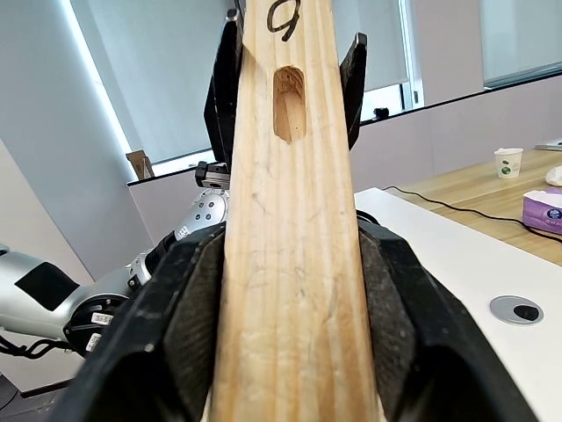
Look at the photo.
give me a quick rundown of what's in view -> A light wooden piece with a slot and a handwritten mark fills the middle of the view, between dark gripper fingers. A robot arm is visible on the left. On the right there are tabletops with a round grommet, a cable, a paper cup and a purple pack.
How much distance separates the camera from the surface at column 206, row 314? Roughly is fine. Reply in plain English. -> The surface at column 206, row 314 appears at a camera distance of 7 cm.
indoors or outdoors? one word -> Indoors
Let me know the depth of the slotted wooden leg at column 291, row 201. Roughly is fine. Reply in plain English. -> The slotted wooden leg at column 291, row 201 appears at a camera distance of 8 cm.
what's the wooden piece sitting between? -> The wooden piece is between the dark gripper fingers.
